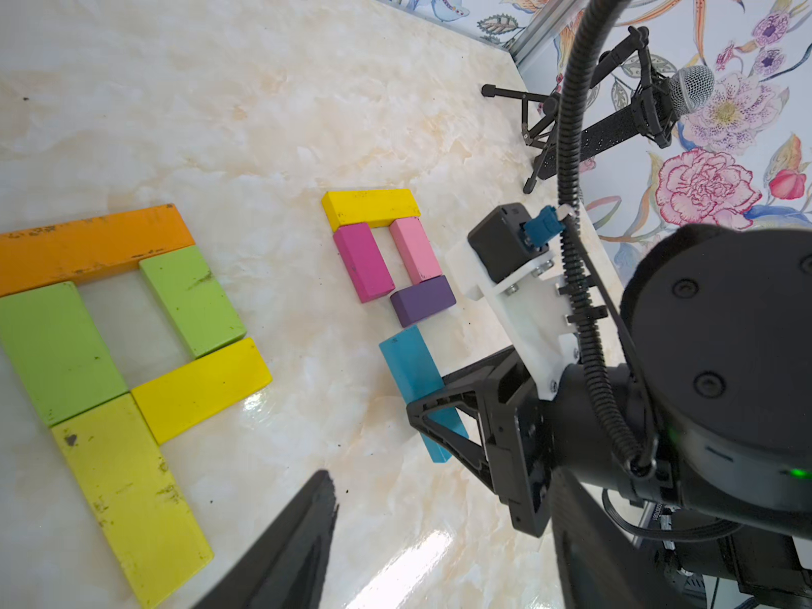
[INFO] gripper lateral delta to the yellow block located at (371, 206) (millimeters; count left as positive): +64
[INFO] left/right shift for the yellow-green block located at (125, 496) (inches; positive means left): +5.8
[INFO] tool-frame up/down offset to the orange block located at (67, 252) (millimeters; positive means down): -29
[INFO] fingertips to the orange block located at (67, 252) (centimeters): 21.8
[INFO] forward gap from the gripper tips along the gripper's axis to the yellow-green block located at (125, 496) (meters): 0.039
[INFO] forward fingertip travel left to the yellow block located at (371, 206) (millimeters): 242
